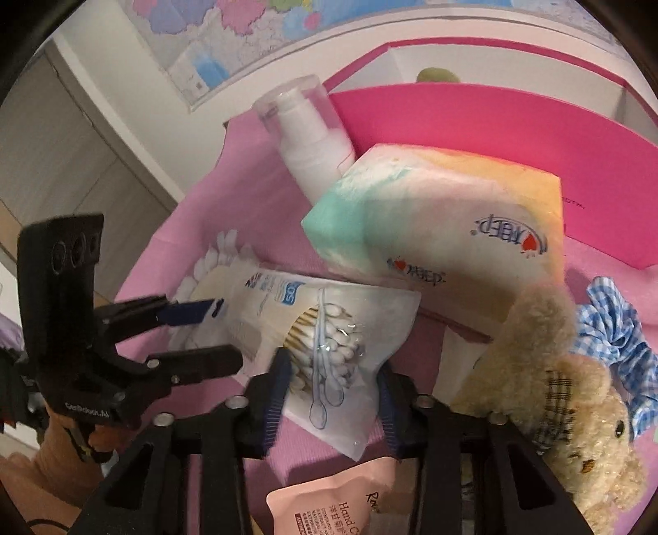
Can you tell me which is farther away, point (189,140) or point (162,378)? point (189,140)
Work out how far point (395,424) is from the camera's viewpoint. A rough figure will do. 0.07 meters
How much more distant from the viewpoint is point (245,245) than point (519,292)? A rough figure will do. 0.14 meters
